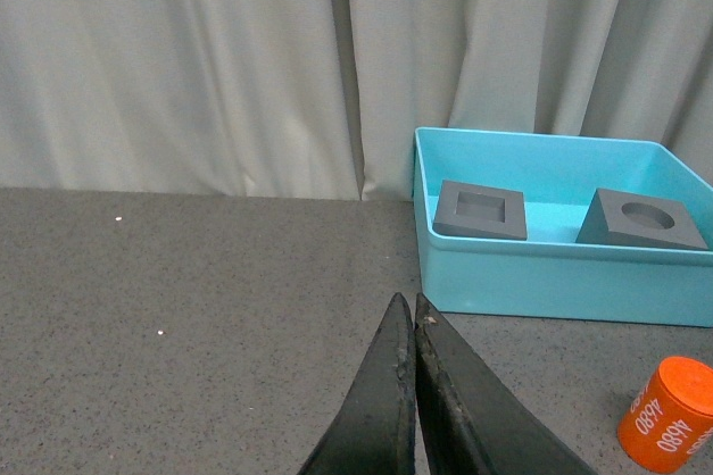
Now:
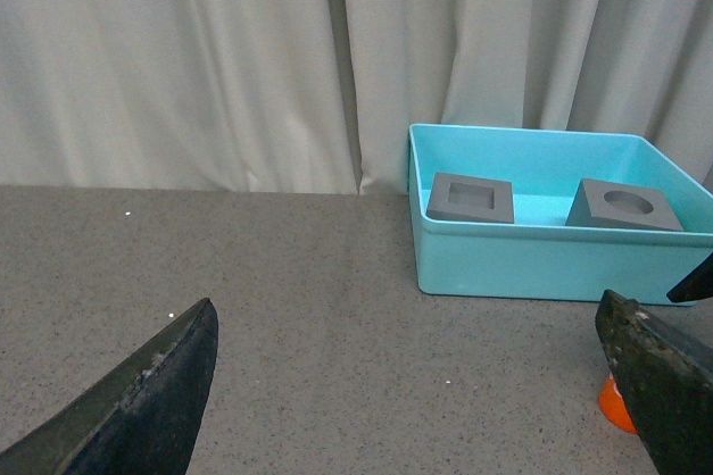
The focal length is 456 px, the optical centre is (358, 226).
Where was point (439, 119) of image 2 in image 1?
[446, 122]
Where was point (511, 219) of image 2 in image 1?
[523, 234]
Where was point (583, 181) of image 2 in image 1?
[599, 191]
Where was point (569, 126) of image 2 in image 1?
[583, 129]
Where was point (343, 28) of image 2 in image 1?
[347, 26]
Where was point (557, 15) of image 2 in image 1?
[574, 14]
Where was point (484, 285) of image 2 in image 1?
[494, 303]
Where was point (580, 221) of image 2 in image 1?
[596, 235]
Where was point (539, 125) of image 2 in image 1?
[552, 129]
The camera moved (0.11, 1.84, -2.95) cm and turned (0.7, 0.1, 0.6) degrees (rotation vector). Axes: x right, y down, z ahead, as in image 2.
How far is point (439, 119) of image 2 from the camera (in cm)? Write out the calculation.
In image 1: (446, 122)
Lens distortion: small
Without the rotation = (446, 122) rotated by (-0.7, -0.1, -0.6) degrees = (444, 127)
Disparity in y = 127 - 119 = 8 px, too small to triangulate
Depth by eye ≈ 62.7 cm
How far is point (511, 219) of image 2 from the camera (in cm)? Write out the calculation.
In image 1: (523, 234)
Lens distortion: small
Without the rotation = (523, 234) rotated by (-0.7, -0.1, -0.6) degrees = (522, 238)
Disparity in y = 238 - 219 = 19 px
Pixels from centre = 238 - 226 = 12 px
Depth = (focal length × move down - pixels from centre × move ahead) / disparity = (456 × 1.84 - 12 × (-2.95)) / 19 = (839.04 - (-35.4)) / 19 = 874.44 / 19 = 46.0 cm
